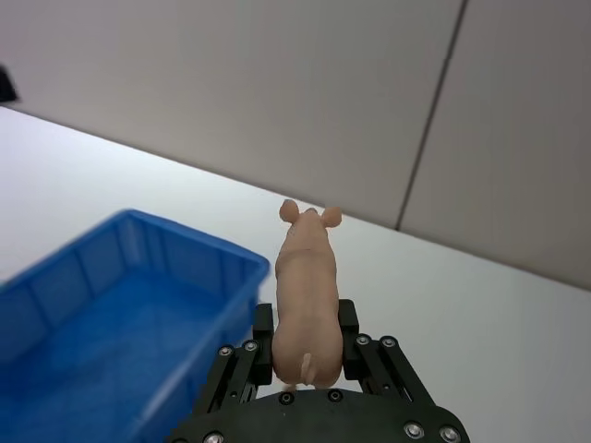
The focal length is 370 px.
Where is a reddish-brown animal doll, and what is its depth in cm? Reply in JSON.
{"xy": [308, 337], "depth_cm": 14.5}
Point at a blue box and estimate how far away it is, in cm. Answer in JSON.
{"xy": [115, 325], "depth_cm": 34.4}
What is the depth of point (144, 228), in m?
0.379
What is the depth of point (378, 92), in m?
0.439
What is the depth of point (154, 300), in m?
0.373
